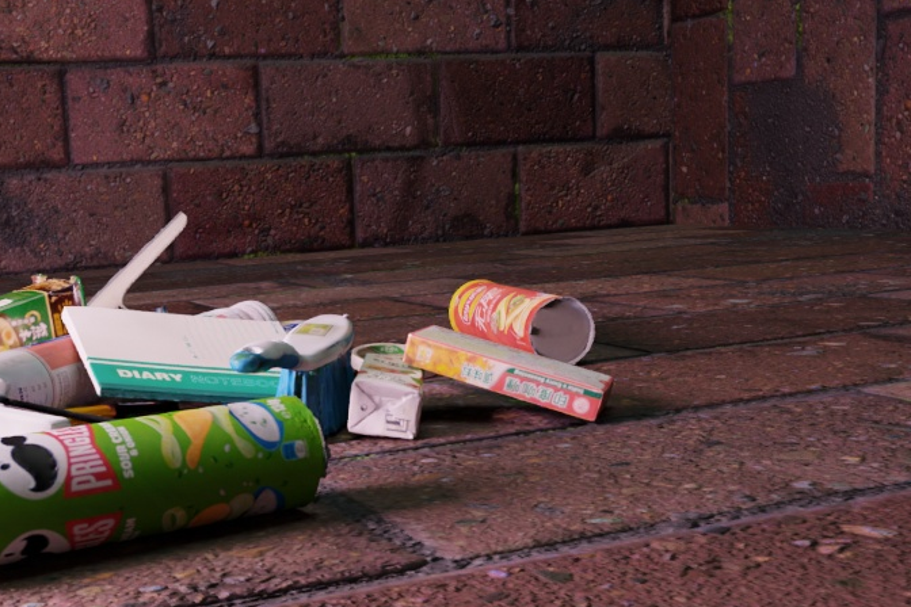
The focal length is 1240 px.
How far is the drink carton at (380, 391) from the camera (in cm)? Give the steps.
Opposite edges: (384, 342), (384, 437)
Real span across the line of sight ≈ 7.4 cm
Apparent span = 437 - 342 = 95 px
Distance from the camera = focal length * real span / apparent span = 1240 * 7.4 / 95 = 96.6 cm
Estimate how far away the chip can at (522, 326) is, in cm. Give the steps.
Opposite edges: (452, 295), (594, 337)
Real span across the line of sight ≈ 15.5 cm
Apparent span = sqrt((594 - 452)^2 + (337 - 295)^2) = 148 px
Distance from the camera = focal length * real span / apparent span = 1240 * 15.5 / 148 = 129.9 cm
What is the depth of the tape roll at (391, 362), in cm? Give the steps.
Opposite edges: (350, 362), (422, 371)
Real span across the line of sight ≈ 7.0 cm
Apparent span = sqrt((422 - 350)^2 + (371 - 362)^2) = 73 px
Distance from the camera = focal length * real span / apparent span = 1240 * 7.0 / 73 = 118.9 cm
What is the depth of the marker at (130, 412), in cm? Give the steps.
Opposite edges: (77, 414), (180, 404)
Real span across the line of sight ≈ 8.8 cm
Apparent span = sqrt((180 - 77)^2 + (414 - 404)^2) = 103 px
Distance from the camera = focal length * real span / apparent span = 1240 * 8.8 / 103 = 105.9 cm
